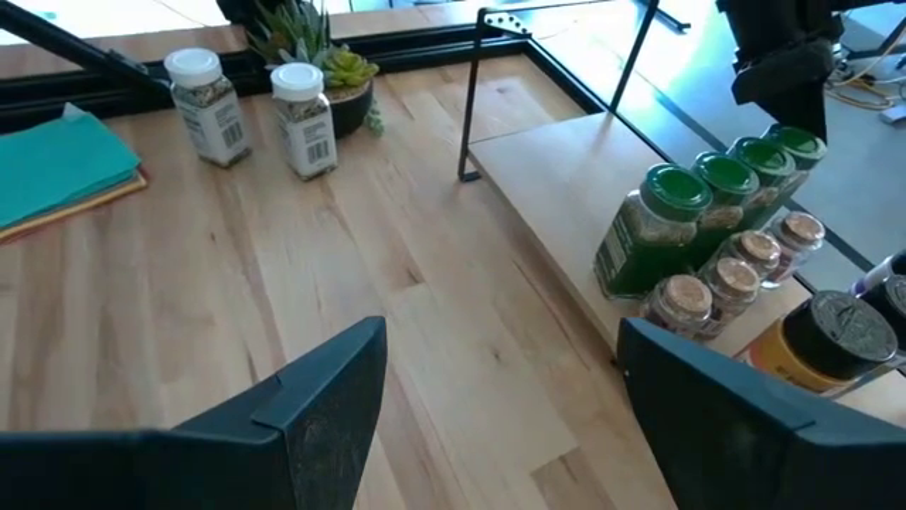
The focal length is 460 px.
**Question:** For a student exercise: find the displacement, in the gripper frame, from the fingertips to the white lid at <193, 63>. A rough figure will do. Reply in plain English.
**Answer:** 25 cm left, 7 cm up and 34 cm forward, gripper frame.

**Question:** Relative to the gripper, is the green-lidded spice jar at <653, 231> on the left?
**Answer:** No.

**Question:** Along the tool's pointing axis, how far past the tip is the green-lidded spice jar at <653, 231>? A rough figure will do. Reply in plain English.
**Answer:** About 20 cm, forward only.

